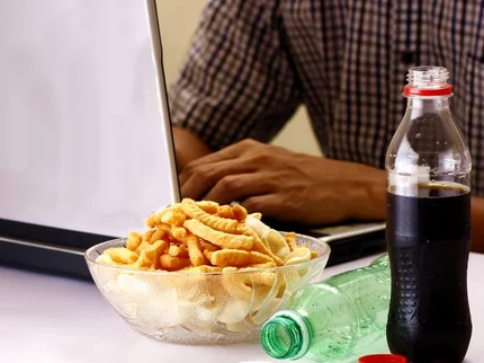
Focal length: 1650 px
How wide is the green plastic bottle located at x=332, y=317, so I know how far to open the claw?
Probably around 54 mm.

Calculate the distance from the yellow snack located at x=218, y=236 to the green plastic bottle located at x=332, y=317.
91 mm

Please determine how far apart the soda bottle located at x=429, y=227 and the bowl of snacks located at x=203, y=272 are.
Estimated: 147 mm.

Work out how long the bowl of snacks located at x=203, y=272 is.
Estimated 152 mm.

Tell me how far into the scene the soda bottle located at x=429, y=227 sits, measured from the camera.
1024 mm from the camera.

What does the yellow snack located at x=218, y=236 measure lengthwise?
Around 51 mm long.

